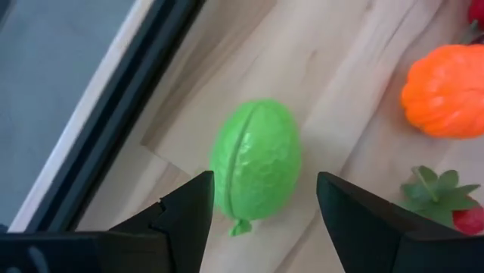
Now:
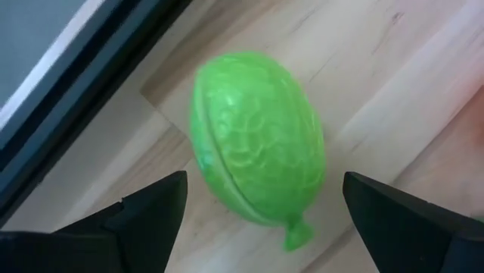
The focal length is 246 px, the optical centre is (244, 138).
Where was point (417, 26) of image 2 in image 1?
[330, 55]
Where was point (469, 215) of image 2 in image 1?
[402, 182]
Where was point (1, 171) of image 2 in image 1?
[50, 224]
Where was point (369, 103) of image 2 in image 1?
[310, 116]
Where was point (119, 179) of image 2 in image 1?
[137, 213]
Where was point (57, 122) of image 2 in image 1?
[85, 180]
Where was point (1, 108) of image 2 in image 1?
[38, 177]
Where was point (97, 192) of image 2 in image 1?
hidden
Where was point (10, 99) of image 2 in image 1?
[44, 170]
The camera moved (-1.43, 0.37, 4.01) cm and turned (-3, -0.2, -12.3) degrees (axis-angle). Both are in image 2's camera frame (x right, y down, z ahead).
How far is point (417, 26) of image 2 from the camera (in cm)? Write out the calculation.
Match in image 1: (330, 55)
Lens distortion: small
With the camera's turn undone = (330, 55) rotated by (3, 0.2, 12.3) degrees = (350, 61)
Parallax in x = 350 - 417 = -67 px
Pixels from centre = 350 - 244 = 106 px
Depth = (focal length * move right - pixels from centre * move ahead) / parallax = (246 * (-1.43) - 106 * 4.01) / (-67) = (-351.78 - 425.06) / (-67) = -776.84 / (-67) = 11.6 cm
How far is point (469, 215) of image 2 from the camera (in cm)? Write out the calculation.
Match in image 1: (402, 182)
Lens distortion: small
With the camera's turn undone = (402, 182) rotated by (3, 0.2, 12.3) degrees = (390, 201)
Parallax in x = 390 - 469 = -79 px
Pixels from centre = 390 - 244 = 146 px
Depth = (focal length * move right - pixels from centre * move ahead) / parallax = (246 * (-1.43) - 146 * 4.01) / (-79) = (-351.78 - 585.46) / (-79) = -937.24 / (-79) = 11.9 cm
